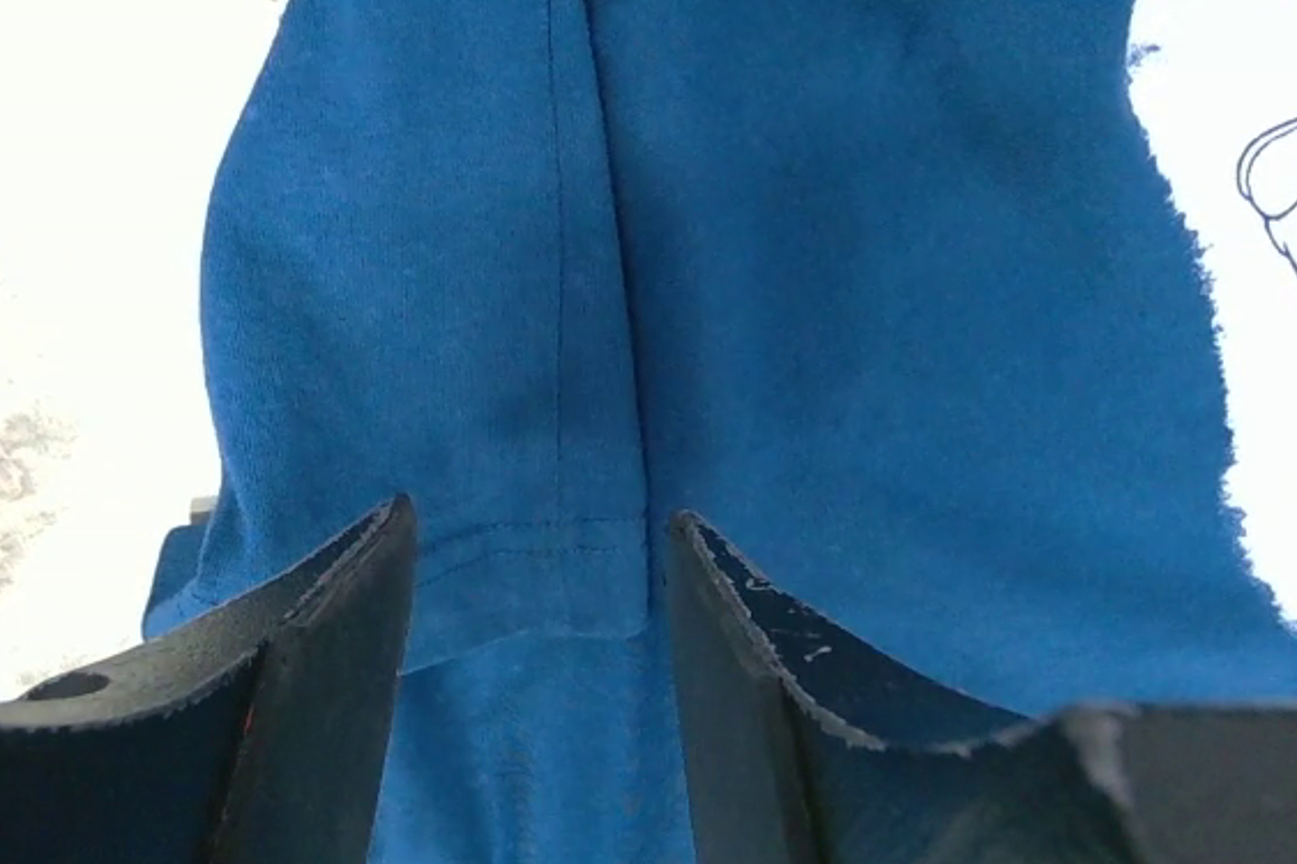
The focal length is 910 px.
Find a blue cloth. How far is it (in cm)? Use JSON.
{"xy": [729, 190], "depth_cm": 16.7}
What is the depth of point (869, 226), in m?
0.174
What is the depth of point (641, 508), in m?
0.185
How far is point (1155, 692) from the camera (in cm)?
21.9
